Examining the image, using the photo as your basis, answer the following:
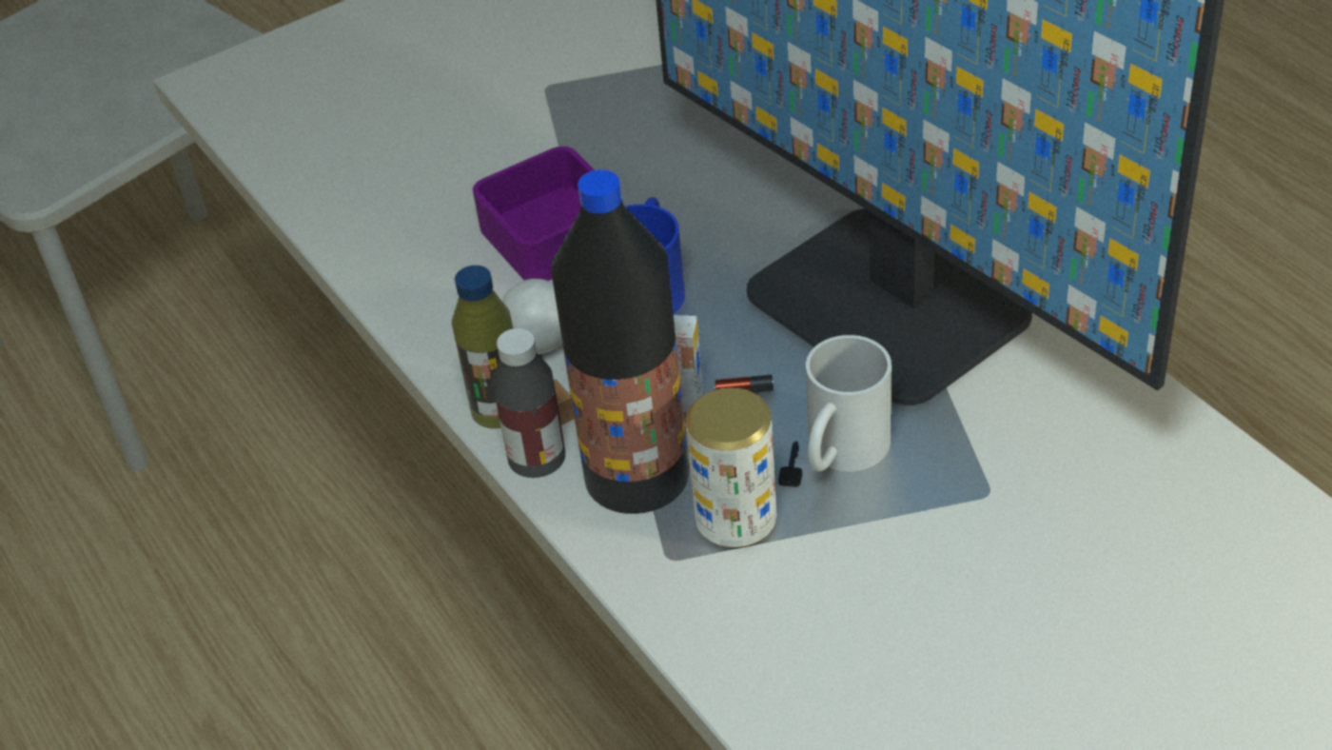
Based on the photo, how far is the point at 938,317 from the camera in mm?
1649

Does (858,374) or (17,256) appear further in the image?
(17,256)

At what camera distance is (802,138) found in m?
1.638

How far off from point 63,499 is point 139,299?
1.327ft

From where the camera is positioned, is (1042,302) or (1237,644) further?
(1042,302)

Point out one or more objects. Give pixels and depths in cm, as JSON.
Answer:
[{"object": "bottle", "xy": [479, 339], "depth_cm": 153.2}, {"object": "mug", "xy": [848, 416], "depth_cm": 149.5}]

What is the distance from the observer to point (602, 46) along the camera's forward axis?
6.573 ft

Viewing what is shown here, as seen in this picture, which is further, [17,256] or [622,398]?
[17,256]

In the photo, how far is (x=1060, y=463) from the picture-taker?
153.0 centimetres

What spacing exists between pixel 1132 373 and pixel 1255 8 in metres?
1.917

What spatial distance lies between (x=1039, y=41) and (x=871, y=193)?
0.948 ft

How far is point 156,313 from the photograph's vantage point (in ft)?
9.218

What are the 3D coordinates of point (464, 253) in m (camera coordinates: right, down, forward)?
(-0.192, -0.116, 1.776)

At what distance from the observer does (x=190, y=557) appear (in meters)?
2.457

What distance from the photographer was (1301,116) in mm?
2935

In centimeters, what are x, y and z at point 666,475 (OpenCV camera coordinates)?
(0.0, 8.1, 150.6)

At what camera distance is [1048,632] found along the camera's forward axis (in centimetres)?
140.9

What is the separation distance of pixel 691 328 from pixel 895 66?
0.270m
